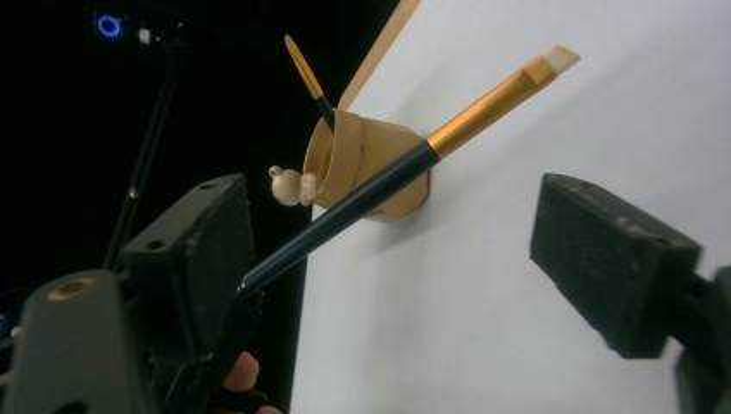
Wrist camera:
Operator: I need to know if the point at (673, 397) is closer than 5.9 cm to the camera.
Robot: no
Operator: What distance separates the point at (157, 245) from the camera?
Robot: 7.3 cm
Operator: Between the point at (580, 351) and the point at (568, 150), which is at greater depth?
Robot: the point at (568, 150)
Operator: Estimate the depth separation of the point at (419, 97) relative to the point at (681, 252).
Robot: 25.3 cm
Operator: From the camera, how far is the point at (138, 157)?
Robot: 82.0 cm
Operator: How far is it from the point at (673, 397) over to the point at (419, 97)?
Robot: 25.9 cm
